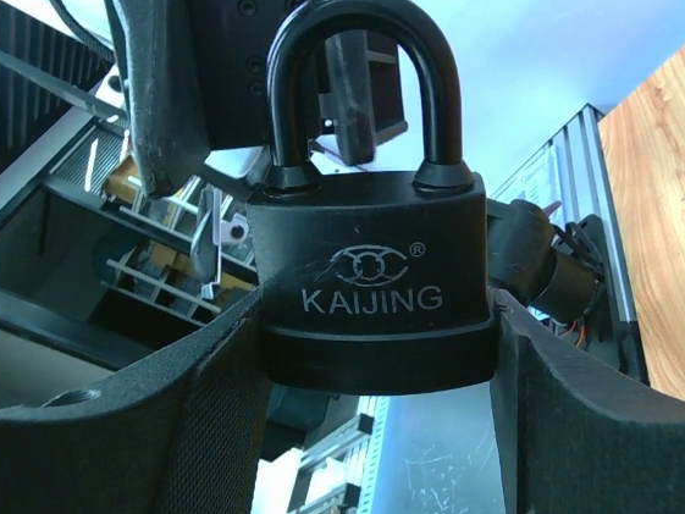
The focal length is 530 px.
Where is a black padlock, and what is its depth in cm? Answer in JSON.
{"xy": [370, 238], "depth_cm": 10.9}
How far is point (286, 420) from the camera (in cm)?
354.4
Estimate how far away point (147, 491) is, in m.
0.066
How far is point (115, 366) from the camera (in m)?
3.667
